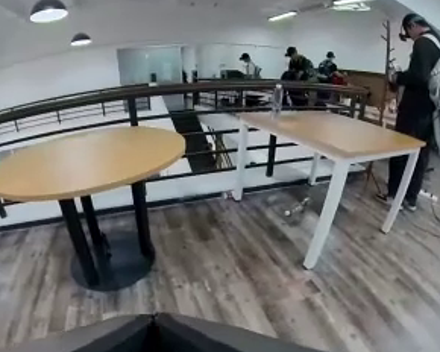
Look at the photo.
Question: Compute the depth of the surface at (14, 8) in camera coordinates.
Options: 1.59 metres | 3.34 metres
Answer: 3.34 metres

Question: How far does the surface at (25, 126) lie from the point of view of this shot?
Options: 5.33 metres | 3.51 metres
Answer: 5.33 metres

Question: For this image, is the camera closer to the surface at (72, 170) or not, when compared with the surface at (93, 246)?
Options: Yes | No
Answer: Yes

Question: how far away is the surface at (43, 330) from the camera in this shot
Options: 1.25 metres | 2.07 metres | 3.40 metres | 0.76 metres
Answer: 0.76 metres

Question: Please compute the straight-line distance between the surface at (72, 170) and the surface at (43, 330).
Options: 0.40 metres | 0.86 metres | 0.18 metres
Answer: 0.86 metres

